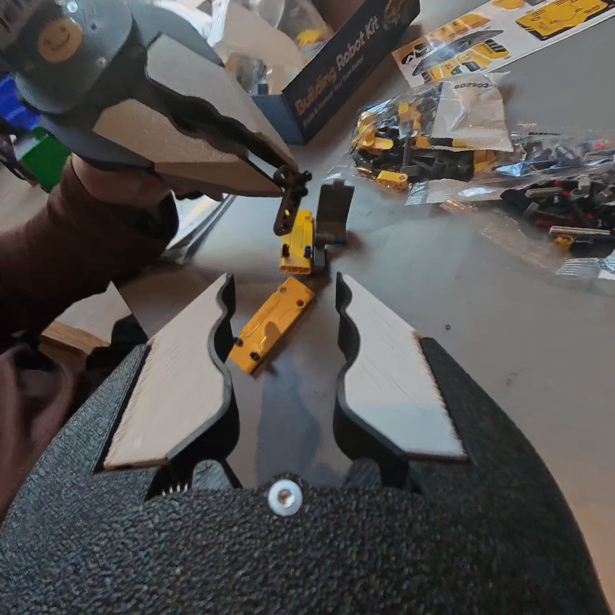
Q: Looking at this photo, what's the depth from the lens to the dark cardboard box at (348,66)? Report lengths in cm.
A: 32.1cm.
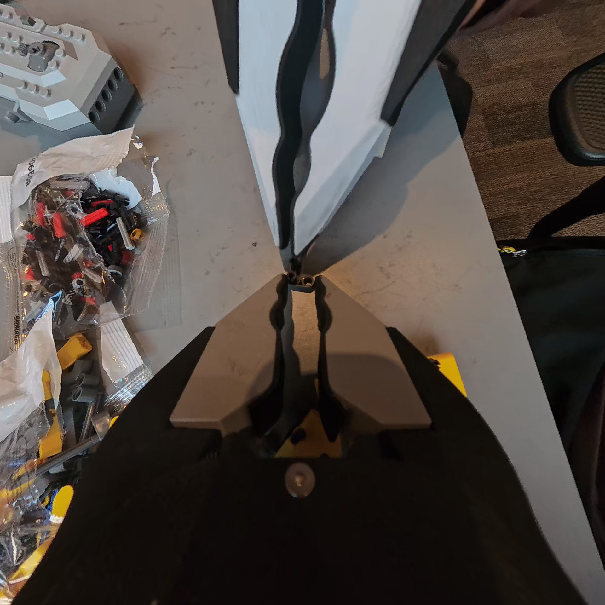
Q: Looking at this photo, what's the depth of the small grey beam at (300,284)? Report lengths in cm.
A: 14.9cm.
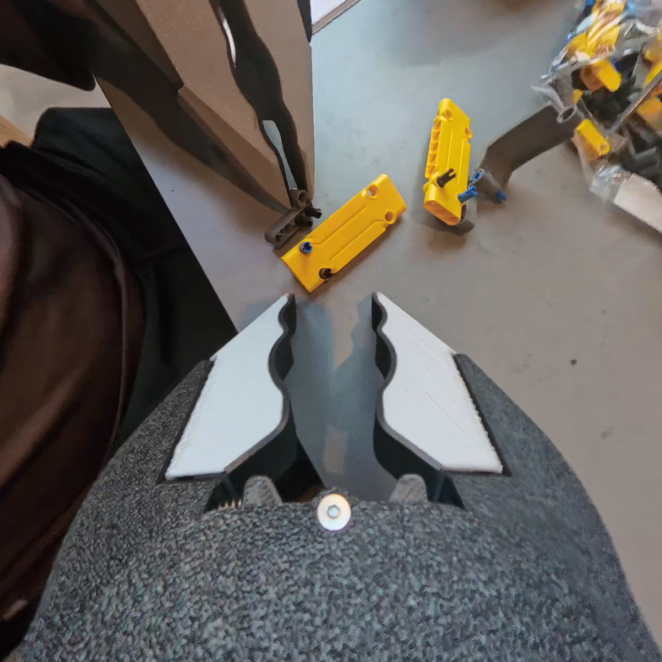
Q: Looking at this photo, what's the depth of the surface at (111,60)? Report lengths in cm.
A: 18.4cm.
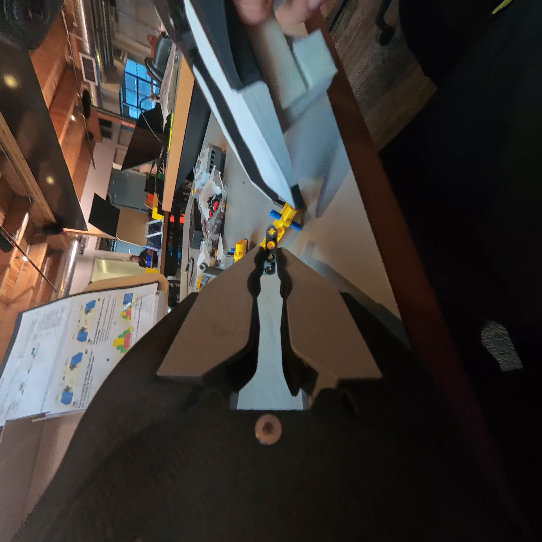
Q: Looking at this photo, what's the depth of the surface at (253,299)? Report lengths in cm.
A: 9.4cm.
